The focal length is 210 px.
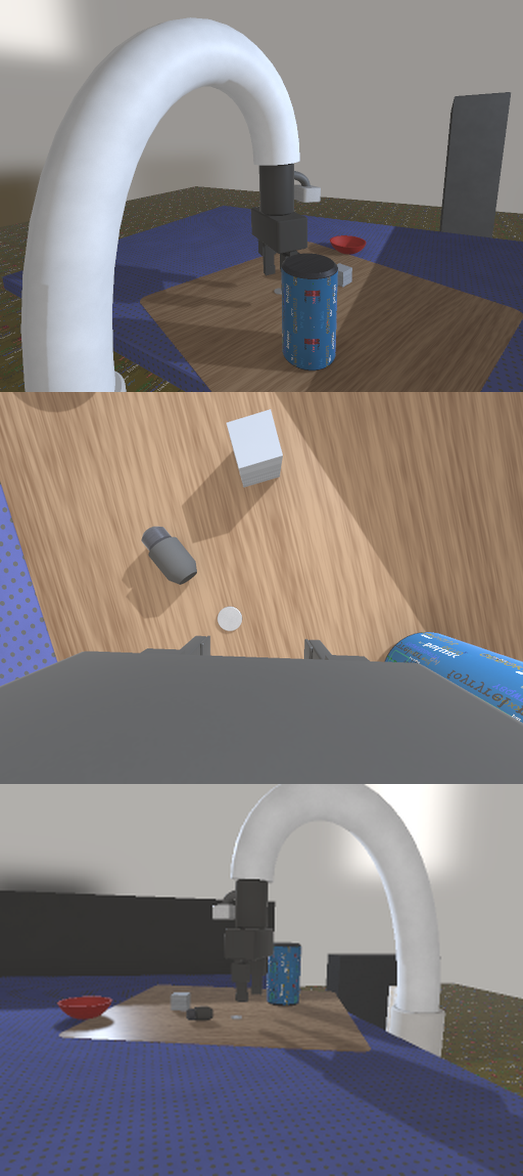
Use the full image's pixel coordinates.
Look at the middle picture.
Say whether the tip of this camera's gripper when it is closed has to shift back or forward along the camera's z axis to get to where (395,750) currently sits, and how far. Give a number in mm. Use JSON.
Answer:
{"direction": "back", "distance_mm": 106}

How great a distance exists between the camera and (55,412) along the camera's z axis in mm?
158

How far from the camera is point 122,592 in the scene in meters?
0.166

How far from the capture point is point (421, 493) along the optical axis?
0.158 m

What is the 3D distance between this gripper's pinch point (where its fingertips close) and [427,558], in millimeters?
148

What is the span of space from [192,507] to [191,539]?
0.96 inches

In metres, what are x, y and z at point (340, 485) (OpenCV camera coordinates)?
(0.060, -0.078, 0.158)

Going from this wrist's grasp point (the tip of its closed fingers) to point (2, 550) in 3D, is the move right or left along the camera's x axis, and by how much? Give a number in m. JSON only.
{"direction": "left", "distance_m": 0.204}

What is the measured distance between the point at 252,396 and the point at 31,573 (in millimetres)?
221

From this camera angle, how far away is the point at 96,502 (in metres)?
0.162

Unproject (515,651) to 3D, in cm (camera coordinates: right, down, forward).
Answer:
(20.1, 5.0, 16.4)

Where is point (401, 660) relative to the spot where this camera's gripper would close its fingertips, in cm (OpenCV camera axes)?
(10.2, 1.0, 1.2)

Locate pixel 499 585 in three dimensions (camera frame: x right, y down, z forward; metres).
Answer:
(0.184, -0.002, 0.161)

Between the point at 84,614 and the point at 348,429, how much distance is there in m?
0.251

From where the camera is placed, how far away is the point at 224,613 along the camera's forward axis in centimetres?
16.4

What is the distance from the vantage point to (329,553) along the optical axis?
0.162 meters

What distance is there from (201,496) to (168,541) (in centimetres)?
4.6

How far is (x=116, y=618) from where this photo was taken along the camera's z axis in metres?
0.168

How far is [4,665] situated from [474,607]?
1.255 ft

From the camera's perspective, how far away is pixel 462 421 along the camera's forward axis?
0.505 feet

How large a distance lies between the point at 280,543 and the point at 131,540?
0.117 meters

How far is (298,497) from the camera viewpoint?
0.159m

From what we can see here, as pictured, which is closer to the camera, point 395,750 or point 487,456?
point 395,750

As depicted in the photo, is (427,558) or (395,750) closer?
(395,750)
